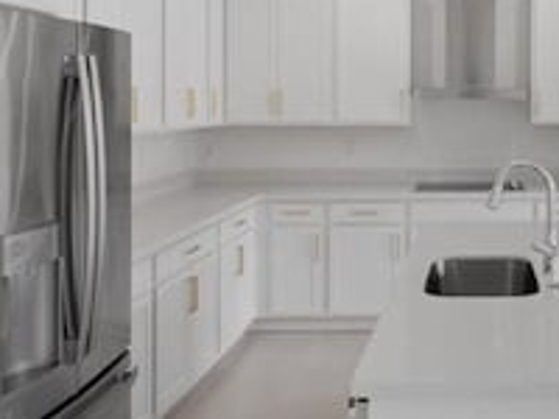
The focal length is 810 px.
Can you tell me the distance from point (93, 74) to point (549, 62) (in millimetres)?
3483

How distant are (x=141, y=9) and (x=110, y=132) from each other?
1.79m

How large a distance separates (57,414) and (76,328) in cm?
22

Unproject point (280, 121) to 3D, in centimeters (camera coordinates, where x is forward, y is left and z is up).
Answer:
(555, -3, 59)

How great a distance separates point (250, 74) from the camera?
218 inches

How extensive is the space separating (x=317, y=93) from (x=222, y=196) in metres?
0.93

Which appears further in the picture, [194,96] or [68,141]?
[194,96]

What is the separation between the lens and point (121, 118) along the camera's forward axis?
2765 millimetres

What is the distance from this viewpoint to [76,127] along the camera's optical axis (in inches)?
94.4

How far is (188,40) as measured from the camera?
4892 mm

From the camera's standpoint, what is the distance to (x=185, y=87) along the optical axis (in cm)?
486

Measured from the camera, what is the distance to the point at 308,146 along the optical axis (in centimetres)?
586

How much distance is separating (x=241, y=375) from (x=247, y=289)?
0.57 meters

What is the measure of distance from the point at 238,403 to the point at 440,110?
247cm

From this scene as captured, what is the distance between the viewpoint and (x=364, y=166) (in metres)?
5.80

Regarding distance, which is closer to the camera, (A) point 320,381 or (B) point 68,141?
(B) point 68,141

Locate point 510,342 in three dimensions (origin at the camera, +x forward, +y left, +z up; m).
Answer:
(1.85, -0.53, -0.31)

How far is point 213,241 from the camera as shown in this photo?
178 inches

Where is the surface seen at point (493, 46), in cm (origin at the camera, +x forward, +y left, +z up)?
(526, -143, 110)

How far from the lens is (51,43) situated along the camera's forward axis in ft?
7.52

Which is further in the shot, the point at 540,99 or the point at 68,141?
the point at 540,99
